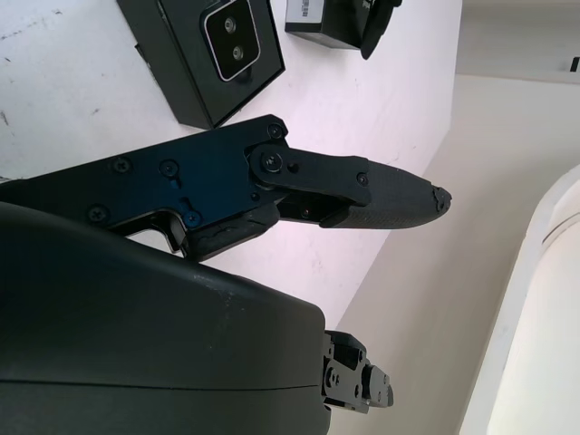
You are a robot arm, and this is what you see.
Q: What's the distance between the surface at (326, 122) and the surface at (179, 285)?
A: 37.7 cm
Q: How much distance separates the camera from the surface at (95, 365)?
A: 5.3 cm
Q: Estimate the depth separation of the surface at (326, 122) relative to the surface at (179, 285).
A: 35.2 cm
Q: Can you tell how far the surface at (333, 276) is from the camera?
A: 57.3 cm
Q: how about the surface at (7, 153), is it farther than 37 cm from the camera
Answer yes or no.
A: no
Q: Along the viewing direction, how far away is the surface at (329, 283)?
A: 56.7 cm
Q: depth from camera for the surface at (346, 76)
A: 41.9 cm
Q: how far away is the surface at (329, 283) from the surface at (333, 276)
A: 1.3 cm
